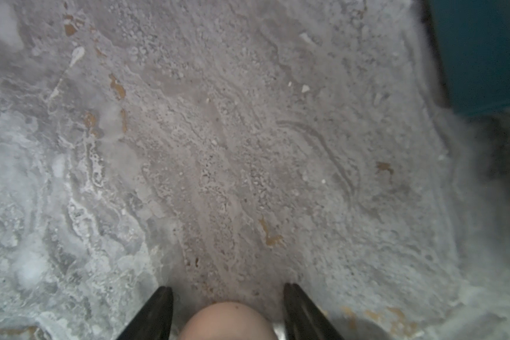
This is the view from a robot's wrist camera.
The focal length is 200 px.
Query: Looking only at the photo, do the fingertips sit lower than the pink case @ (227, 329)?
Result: no
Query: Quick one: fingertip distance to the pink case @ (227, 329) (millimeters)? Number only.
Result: 17
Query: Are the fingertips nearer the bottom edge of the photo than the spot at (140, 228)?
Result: yes
